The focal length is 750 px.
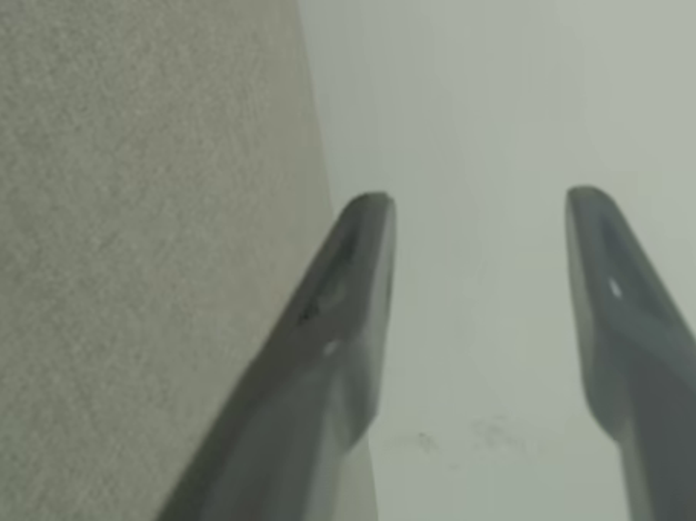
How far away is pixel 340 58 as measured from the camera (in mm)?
648

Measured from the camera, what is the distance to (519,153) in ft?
2.203

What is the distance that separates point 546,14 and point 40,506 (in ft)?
1.658

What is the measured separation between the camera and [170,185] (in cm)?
26.5

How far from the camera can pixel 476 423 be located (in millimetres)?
932

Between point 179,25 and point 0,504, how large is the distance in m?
0.151

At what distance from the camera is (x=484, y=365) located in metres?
0.863

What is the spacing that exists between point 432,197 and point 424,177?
2.4 cm

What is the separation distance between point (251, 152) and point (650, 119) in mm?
429

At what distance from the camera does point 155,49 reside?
24.8 cm

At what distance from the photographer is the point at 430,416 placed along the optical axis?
935mm

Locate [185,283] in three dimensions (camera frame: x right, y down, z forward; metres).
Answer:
(-0.055, 0.007, 0.281)

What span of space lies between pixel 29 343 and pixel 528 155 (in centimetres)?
53.6

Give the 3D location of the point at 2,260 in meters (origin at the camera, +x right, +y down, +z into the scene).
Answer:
(-0.079, -0.001, 0.195)

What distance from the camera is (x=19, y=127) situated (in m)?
0.195

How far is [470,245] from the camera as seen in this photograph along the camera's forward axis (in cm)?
75.3

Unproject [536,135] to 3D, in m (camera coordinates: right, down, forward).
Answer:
(0.168, -0.113, 0.657)
